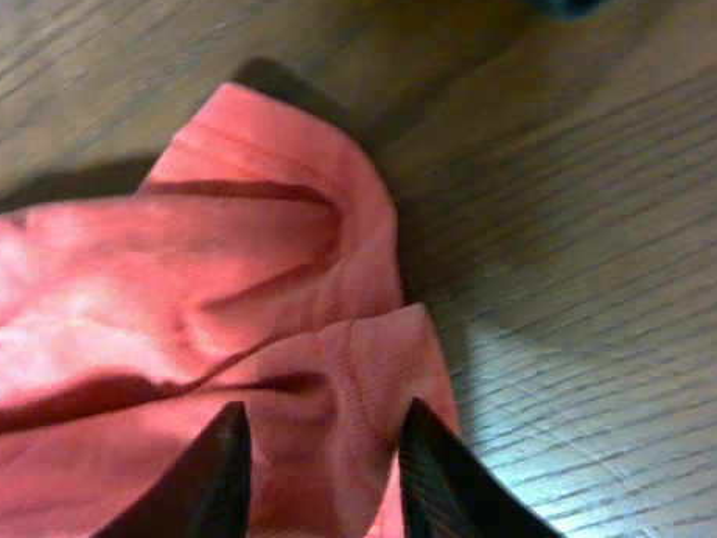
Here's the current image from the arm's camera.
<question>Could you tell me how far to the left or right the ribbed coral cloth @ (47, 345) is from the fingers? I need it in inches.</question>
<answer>left: 3.1 in</answer>
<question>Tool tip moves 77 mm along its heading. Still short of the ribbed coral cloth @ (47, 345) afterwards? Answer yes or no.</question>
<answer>no</answer>
